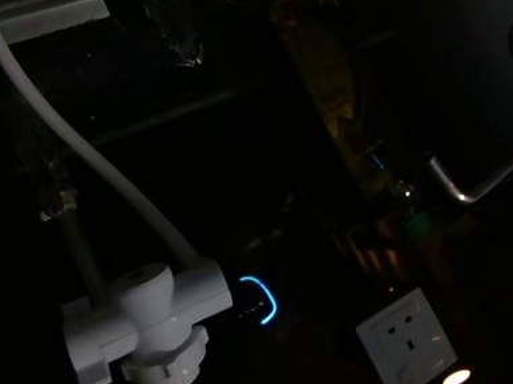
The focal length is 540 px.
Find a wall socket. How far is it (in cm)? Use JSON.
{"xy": [404, 340], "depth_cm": 51.8}
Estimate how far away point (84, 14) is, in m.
0.43
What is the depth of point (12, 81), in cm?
39.3
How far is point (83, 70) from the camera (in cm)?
47.4
